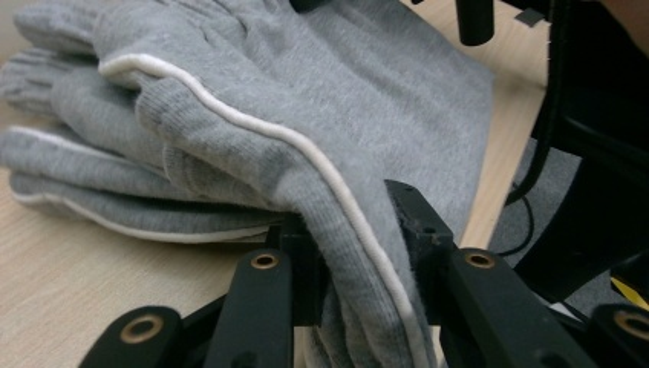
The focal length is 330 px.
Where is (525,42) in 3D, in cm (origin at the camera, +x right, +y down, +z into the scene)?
(19.2, -13.5, 31.4)

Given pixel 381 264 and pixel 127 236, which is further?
pixel 127 236

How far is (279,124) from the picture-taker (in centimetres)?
7.5

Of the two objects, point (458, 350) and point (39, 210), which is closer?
point (458, 350)

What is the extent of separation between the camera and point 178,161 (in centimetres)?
8.5

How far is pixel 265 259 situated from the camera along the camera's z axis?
0.073 metres

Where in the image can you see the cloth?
(306, 92)

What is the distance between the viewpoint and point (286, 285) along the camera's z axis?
0.063 metres

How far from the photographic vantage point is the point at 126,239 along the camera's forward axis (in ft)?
0.363

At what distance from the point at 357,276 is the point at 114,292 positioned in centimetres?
8.8

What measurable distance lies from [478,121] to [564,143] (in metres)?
0.117

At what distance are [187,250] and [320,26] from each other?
0.511 feet

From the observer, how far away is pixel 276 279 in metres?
0.065

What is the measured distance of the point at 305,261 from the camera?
7.8 centimetres

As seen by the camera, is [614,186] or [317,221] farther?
[614,186]

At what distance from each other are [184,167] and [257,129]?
25mm

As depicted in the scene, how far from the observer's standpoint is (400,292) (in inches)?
2.80

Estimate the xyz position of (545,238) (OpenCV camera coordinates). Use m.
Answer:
(0.247, 0.060, 0.369)
